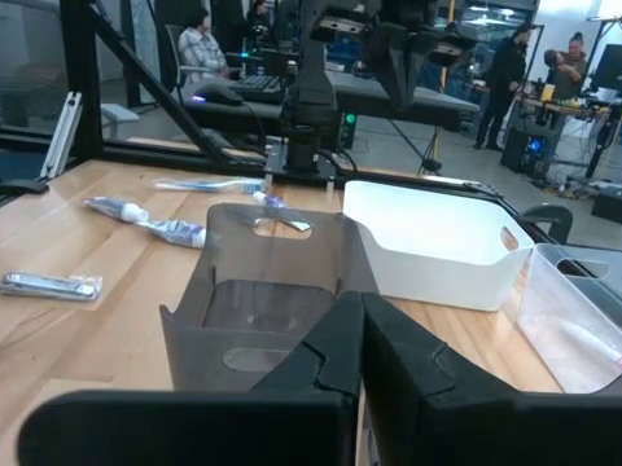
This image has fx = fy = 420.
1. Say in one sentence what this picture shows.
The picture shows a robot gripper above a wooden table with plastic bins and toiletries, in a busy workspace.
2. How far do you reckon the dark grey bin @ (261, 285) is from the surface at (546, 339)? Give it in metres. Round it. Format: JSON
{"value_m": 0.28}
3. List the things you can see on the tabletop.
There are a dark translucent bin, a white bin, a clear bin, tubes that look like toothpaste, a toothbrush and a small item in clear packaging.
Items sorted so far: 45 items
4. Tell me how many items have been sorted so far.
So far, 45 items have been sorted.
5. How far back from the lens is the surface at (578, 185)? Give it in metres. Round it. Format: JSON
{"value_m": 4.06}
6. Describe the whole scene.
A black gripper reaches over a light wooden table that holds several open bins and some small toiletry items. Behind the table is a black frame with robotic equipment mounted on it. Further back, people are sitting and standing in a workspace with desks and computers.
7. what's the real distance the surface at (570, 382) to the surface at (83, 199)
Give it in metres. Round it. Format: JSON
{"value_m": 0.59}
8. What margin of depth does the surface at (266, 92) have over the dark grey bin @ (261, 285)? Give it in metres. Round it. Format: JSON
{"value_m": 0.68}
